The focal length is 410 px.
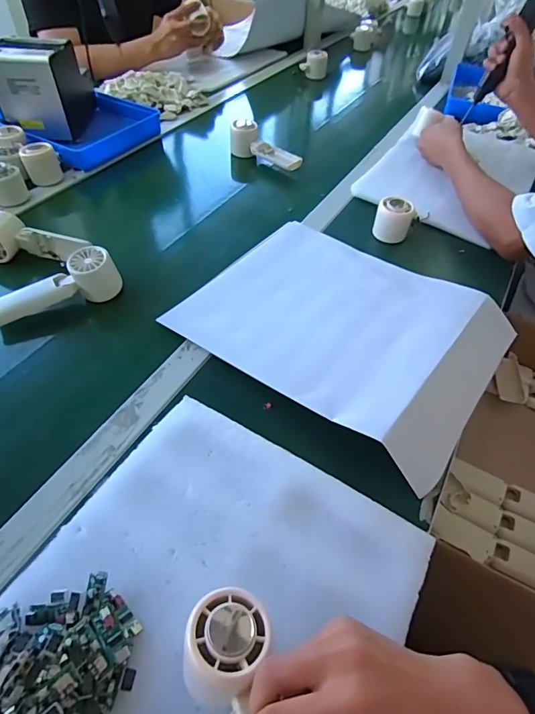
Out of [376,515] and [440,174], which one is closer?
[376,515]

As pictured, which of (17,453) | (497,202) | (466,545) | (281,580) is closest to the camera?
(281,580)

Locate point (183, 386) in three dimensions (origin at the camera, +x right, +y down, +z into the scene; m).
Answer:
(-0.099, 0.035, 0.488)

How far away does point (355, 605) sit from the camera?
326mm

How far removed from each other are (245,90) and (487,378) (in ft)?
3.835

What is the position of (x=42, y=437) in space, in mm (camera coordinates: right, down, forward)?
(-235, 84, 433)

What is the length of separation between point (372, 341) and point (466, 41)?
115.2 cm

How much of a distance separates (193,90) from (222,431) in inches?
37.50

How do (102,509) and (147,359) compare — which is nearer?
(102,509)

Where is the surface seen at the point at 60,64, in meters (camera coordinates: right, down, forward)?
(-0.388, -0.546, 0.776)

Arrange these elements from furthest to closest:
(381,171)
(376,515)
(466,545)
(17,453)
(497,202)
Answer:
(381,171)
(497,202)
(466,545)
(17,453)
(376,515)

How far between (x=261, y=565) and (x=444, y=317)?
372 mm

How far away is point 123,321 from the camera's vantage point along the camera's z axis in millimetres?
581

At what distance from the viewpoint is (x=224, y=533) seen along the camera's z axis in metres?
0.357

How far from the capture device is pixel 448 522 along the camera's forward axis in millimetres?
569

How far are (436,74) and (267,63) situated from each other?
0.496 meters

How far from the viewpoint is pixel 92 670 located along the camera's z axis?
0.278 m

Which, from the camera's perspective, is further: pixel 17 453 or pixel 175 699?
pixel 17 453

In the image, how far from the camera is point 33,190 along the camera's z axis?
728mm

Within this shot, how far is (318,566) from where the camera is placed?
13.53 inches

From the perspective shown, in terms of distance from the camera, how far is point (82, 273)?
52.9 centimetres

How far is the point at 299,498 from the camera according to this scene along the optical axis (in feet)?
1.248

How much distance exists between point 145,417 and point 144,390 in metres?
0.037
